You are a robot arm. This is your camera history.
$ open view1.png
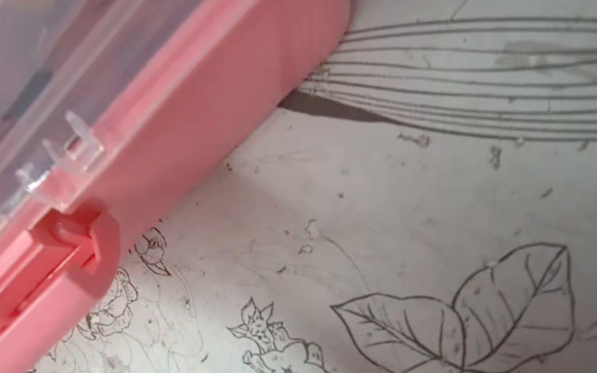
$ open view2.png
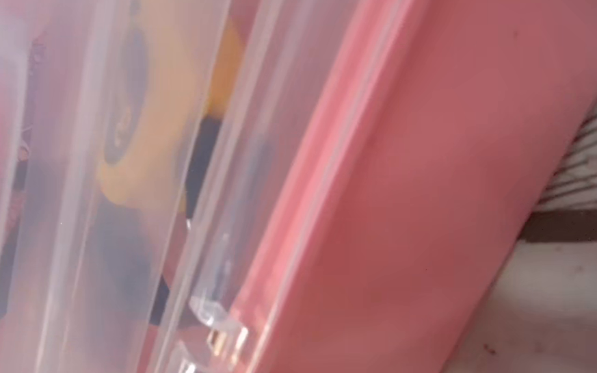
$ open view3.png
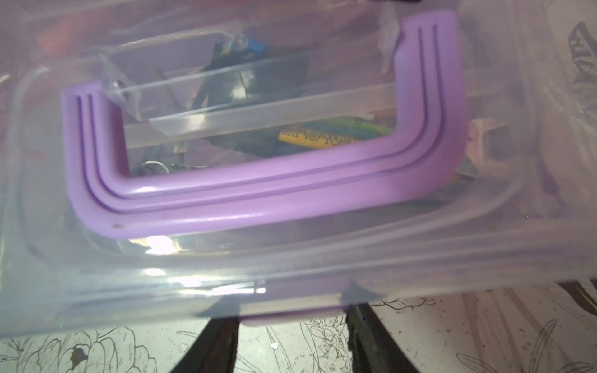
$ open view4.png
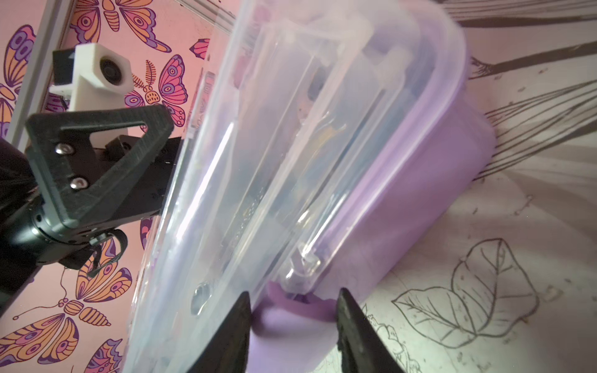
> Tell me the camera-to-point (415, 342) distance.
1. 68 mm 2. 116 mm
2
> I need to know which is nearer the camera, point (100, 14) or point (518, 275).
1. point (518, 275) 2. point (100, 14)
1
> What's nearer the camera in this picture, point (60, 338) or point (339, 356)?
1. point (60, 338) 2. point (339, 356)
2
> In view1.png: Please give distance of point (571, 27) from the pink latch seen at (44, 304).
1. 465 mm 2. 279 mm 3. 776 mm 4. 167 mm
4
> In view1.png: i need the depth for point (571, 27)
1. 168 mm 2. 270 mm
1
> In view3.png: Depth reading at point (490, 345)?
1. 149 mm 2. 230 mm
1
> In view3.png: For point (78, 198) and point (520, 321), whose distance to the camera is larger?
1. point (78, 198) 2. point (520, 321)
2
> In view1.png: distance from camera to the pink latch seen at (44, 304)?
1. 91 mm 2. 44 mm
1
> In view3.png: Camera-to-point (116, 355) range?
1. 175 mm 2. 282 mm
1
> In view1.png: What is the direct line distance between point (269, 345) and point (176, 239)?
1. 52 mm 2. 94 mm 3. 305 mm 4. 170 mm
1
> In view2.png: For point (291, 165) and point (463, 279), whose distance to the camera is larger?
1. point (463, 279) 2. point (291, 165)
1
